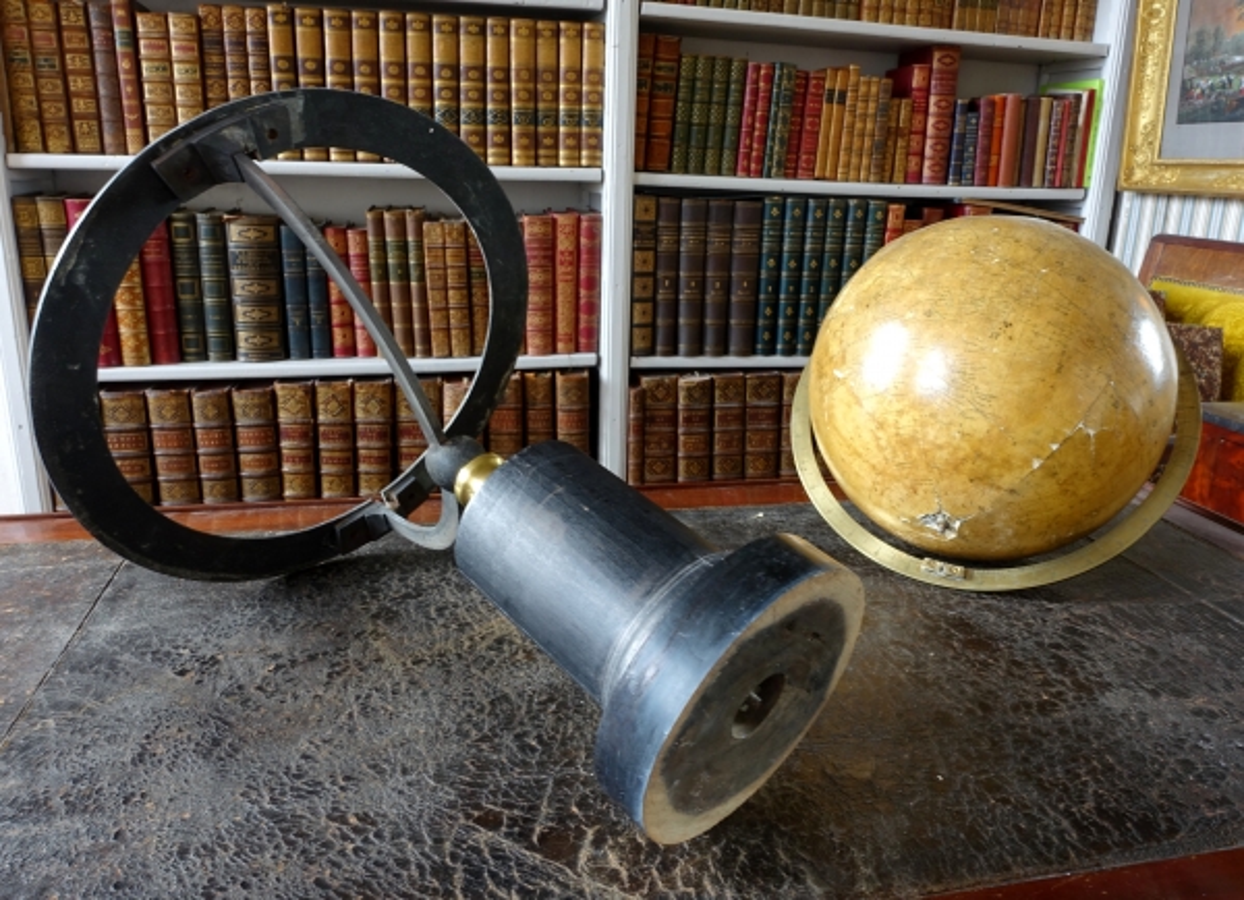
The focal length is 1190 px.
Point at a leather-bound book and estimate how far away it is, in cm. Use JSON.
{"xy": [643, 274], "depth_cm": 165.3}
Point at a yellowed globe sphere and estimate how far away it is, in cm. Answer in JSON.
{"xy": [994, 386], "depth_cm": 86.7}
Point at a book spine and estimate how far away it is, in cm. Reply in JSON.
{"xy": [718, 276], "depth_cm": 168.3}
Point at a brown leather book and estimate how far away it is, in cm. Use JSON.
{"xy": [523, 92], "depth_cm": 154.7}
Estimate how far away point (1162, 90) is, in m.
1.719
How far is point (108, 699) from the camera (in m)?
0.847
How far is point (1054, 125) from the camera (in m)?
1.771
